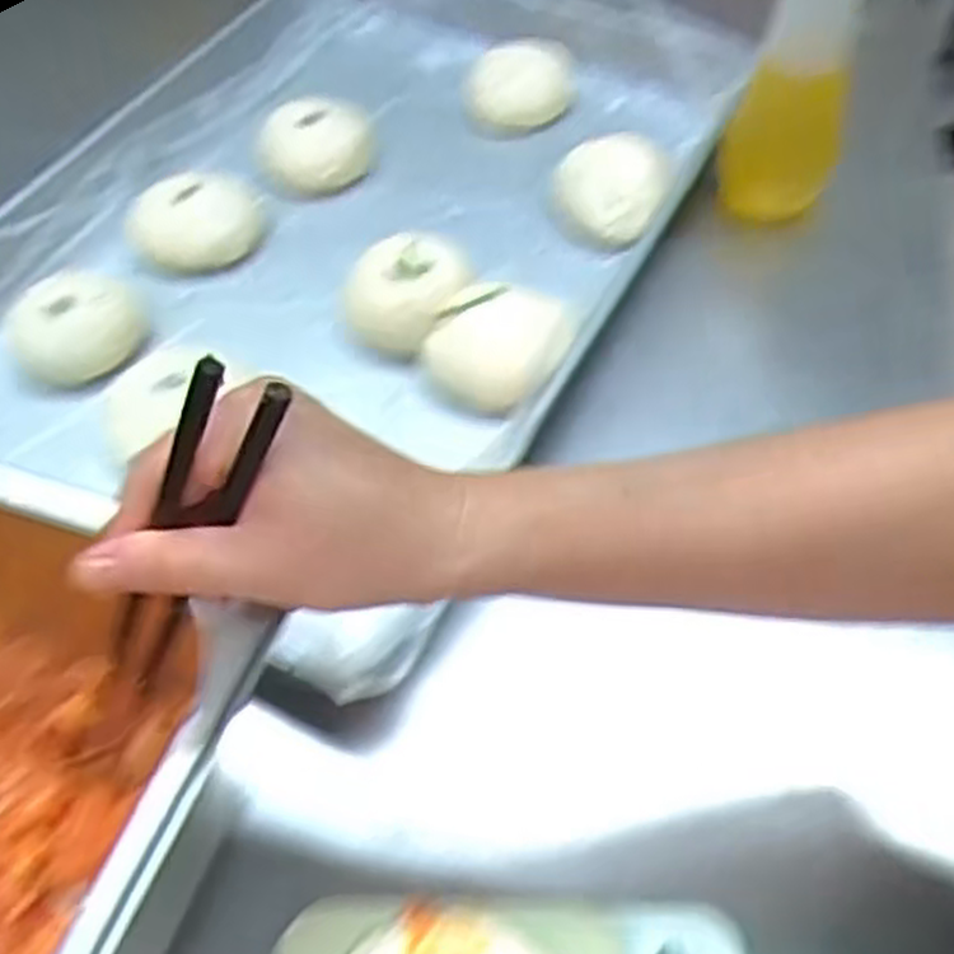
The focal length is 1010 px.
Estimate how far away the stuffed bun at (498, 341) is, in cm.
63.2
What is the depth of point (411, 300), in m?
0.638
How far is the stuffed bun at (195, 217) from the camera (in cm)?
75.7
